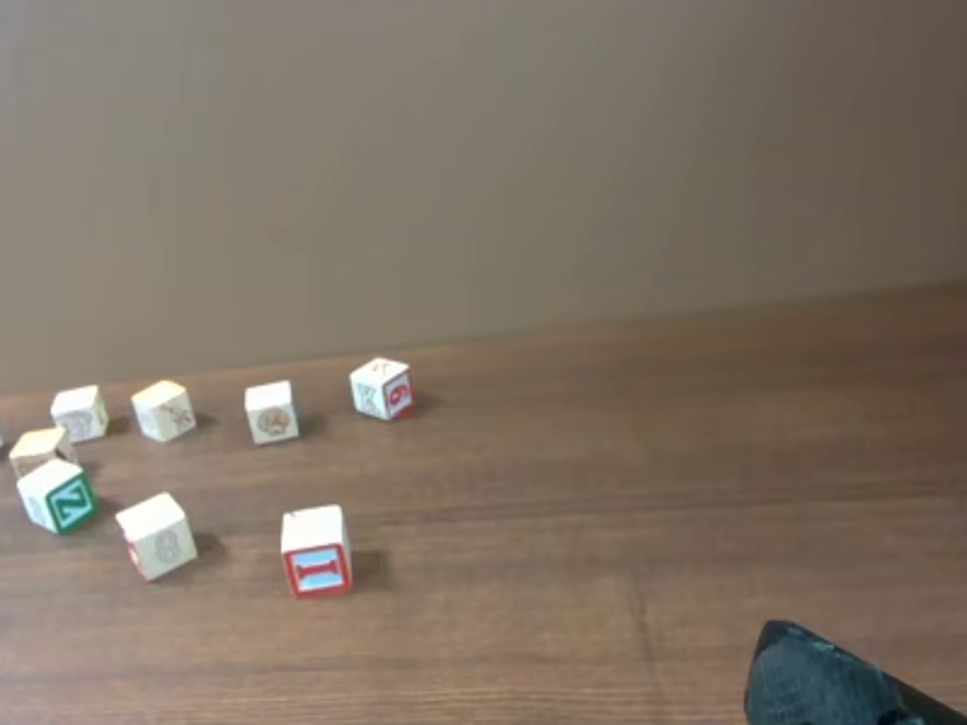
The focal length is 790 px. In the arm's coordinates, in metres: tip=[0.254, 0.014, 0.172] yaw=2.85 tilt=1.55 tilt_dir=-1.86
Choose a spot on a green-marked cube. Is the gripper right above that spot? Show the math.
Green-marked cube: pixel (56, 491)
Where the gripper would land: below the picture
Error right in the picture ≈ -0.215 m
Error up in the picture ≈ 0.317 m
Picture right, in the arm's axes = (cos(yaw), sin(yaw)) = (cos(2.85), sin(2.85)) = (-0.958, 0.287)
Picture up, in the arm's axes = (-sin(yaw), cos(yaw)) = (-0.287, -0.958)
Move = error right · picture right + error up · picture up = -0.215 · (-0.958, 0.287) + 0.317 · (-0.287, -0.958) = (0.115, -0.365) m
New position = tip + move = (0.254, 0.014) + (0.115, -0.365) = (0.369, -0.351) m
Length of the move = √(0.115² + (-0.365)²) = 0.383 m
Lined up (within 0.02 m)? 0.383 ≥ 0.02, so no
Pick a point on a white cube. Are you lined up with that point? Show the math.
White cube: pixel (153, 527)
Where the gripper would land: below the picture
Error right in the picture ≈ -0.140 m
Error up in the picture ≈ 0.263 m
Picture right, in the arm's axes = (cos(yaw), sin(yaw)) = (cos(2.85), sin(2.85)) = (-0.958, 0.287)
Picture up, in the arm's axes = (-sin(yaw), cos(yaw)) = (-0.287, -0.958)
Move = error right · picture right + error up · picture up = -0.140 · (-0.958, 0.287) + 0.263 · (-0.287, -0.958) = (0.059, -0.292) m
New position = tip + move = (0.254, 0.014) + (0.059, -0.292) = (0.313, -0.278) m
Length of the move = √(0.059² + (-0.292)²) = 0.298 m
Lined up (within 0.02 m)? 0.298 ≥ 0.02, so no
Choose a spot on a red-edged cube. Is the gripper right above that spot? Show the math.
Red-edged cube: pixel (316, 544)
Where the gripper would land: below the picture
Error right in the picture ≈ -0.052 m
Error up in the picture ≈ 0.231 m
Picture right, in the arm's axes = (cos(yaw), sin(yaw)) = (cos(2.85), sin(2.85)) = (-0.958, 0.287)
Picture up, in the arm's axes = (-sin(yaw), cos(yaw)) = (-0.287, -0.958)
Move = error right · picture right + error up · picture up = -0.052 · (-0.958, 0.287) + 0.231 · (-0.287, -0.958) = (-0.016, -0.236) m
New position = tip + move = (0.254, 0.014) + (-0.016, -0.236) = (0.238, -0.222) m
Length of the move = √((-0.016)² + (-0.236)²) = 0.237 m
Lined up (within 0.02 m)? 0.237 ≥ 0.02, so no
